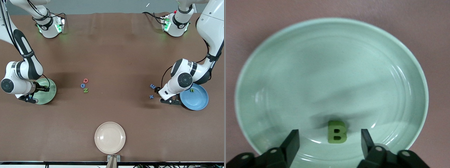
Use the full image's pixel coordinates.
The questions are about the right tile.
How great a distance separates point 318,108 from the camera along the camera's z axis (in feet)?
0.53

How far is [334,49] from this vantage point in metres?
0.13

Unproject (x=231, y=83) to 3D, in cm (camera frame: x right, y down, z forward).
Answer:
(-12.0, -0.1, 14.9)

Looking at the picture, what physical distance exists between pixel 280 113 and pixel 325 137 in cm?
6.6

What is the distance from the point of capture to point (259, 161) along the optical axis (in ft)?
0.34

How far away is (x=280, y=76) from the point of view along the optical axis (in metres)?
0.14

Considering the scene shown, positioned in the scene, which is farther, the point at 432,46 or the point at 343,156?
the point at 343,156

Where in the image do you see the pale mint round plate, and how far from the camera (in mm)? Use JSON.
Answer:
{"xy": [331, 55], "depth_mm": 137}

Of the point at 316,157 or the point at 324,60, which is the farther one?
the point at 316,157

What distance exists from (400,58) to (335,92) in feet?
0.25

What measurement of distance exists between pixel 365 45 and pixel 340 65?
0.03 m

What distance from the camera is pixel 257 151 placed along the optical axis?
0.15 metres

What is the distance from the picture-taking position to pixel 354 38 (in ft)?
0.41

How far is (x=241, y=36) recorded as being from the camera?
0.430 feet

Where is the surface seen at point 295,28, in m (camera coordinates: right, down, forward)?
(-0.035, -0.045, 0.108)

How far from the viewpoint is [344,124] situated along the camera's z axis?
16.9 cm

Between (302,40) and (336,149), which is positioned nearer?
(302,40)

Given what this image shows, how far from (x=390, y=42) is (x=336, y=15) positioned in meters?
0.06
